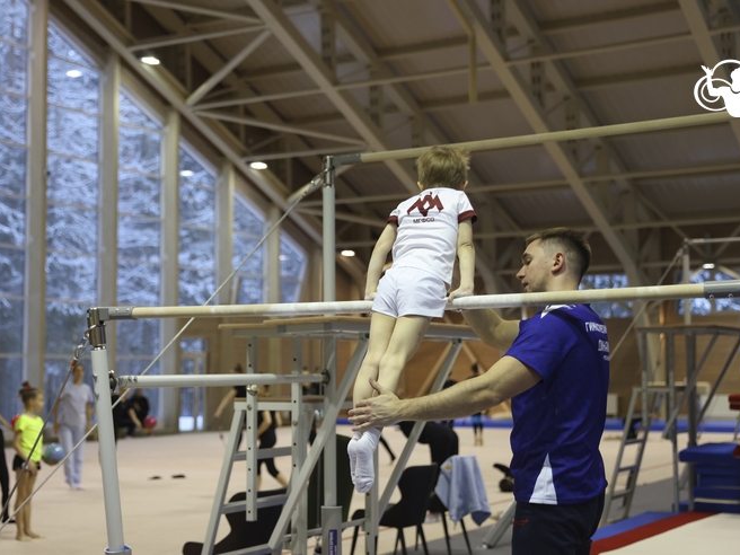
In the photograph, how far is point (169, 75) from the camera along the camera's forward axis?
22.0m

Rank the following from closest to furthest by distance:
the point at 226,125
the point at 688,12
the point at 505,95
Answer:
1. the point at 688,12
2. the point at 505,95
3. the point at 226,125

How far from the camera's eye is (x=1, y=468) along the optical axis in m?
8.71

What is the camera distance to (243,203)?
2500 centimetres

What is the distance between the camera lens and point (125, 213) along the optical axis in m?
21.7

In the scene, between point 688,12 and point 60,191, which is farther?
point 60,191

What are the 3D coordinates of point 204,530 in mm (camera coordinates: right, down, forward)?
(-1577, 2416, 8516)

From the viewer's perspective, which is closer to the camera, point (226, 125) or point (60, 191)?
point (60, 191)

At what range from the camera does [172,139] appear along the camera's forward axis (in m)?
22.5

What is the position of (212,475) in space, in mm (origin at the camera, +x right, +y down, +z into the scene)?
(-2352, 2960, 13344)

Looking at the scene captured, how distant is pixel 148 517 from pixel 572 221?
17561mm

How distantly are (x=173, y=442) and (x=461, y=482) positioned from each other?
516 inches

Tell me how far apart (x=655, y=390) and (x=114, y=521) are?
21.4 feet

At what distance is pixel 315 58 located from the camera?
721 inches

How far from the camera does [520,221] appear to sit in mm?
25200

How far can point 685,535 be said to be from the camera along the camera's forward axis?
6.59m

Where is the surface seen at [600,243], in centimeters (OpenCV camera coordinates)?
(664, -99, 2582)

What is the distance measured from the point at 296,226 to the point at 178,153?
530cm

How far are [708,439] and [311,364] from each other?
479 inches

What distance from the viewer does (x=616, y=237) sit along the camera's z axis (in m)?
22.4

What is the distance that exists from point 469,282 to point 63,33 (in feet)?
62.2

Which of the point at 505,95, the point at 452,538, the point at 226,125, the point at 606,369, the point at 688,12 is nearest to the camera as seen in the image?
the point at 606,369

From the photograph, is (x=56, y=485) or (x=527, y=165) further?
(x=527, y=165)
